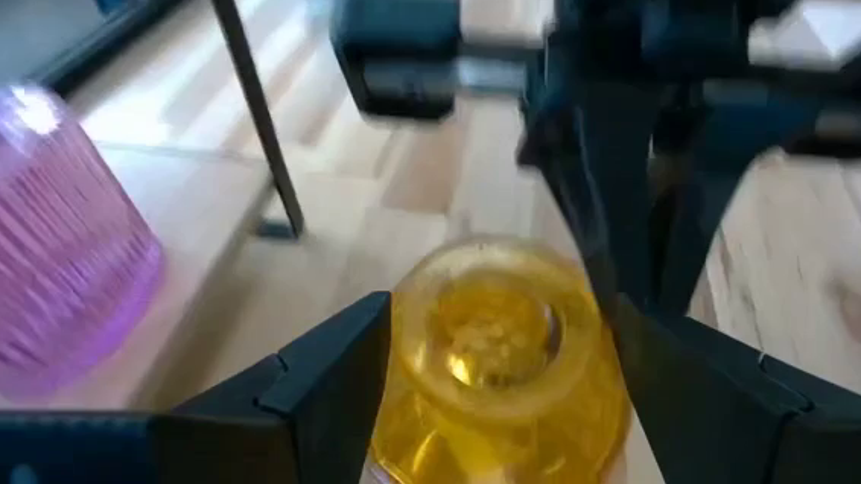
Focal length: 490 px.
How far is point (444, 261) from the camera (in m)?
0.117
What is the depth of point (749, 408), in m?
0.064
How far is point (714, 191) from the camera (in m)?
0.132
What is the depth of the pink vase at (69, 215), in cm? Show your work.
True size ~ 8.3 cm
Edges: (69, 113), (69, 381)
Size in pixels = 381 - 113 = 268 px
Depth = focal length * true size / size in pixels = 490 * 8.3 / 268 = 15.2 cm
